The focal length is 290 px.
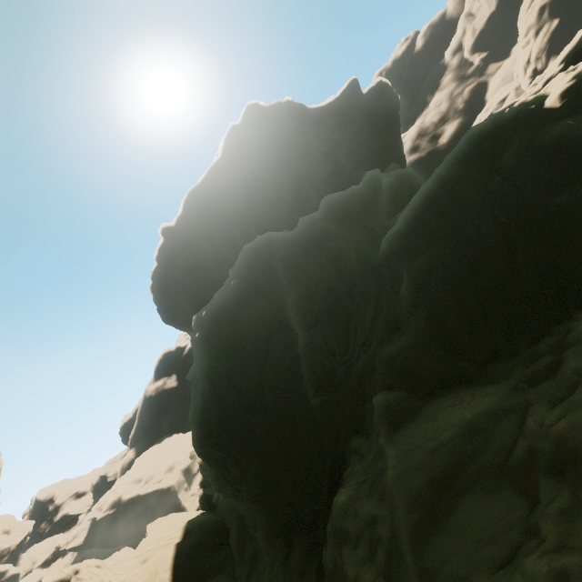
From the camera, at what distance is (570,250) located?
12.5 m

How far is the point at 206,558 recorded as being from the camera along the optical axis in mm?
25109

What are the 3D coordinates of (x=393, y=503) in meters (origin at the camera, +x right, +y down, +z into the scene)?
(3.55, 7.38, 10.11)

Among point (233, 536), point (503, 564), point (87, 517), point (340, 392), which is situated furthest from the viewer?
point (87, 517)

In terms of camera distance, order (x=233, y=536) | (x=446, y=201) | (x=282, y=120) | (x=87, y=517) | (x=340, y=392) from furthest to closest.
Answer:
(x=87, y=517)
(x=282, y=120)
(x=233, y=536)
(x=340, y=392)
(x=446, y=201)

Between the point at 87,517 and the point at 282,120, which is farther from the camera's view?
the point at 87,517

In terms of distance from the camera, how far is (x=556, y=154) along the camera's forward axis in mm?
11828

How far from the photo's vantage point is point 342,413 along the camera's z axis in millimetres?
19422

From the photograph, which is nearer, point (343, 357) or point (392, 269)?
point (343, 357)

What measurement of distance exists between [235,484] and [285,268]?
574 inches

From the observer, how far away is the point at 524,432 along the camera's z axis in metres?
9.66

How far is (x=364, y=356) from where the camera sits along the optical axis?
18.0m

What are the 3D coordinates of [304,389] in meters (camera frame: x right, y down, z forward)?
(0.84, 6.32, 18.62)

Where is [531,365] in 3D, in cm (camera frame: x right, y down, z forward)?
(963, 297, 1166)

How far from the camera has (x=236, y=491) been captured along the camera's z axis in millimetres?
19969

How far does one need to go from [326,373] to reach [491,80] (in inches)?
3169

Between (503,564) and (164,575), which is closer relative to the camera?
(503,564)

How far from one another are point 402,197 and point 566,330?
19.1 metres

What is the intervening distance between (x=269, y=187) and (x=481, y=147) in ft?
80.7

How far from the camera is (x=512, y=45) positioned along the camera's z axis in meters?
59.5

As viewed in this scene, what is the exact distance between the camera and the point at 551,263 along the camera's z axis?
41.9ft

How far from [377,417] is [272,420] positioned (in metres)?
7.42

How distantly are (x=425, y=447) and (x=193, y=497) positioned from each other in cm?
6998
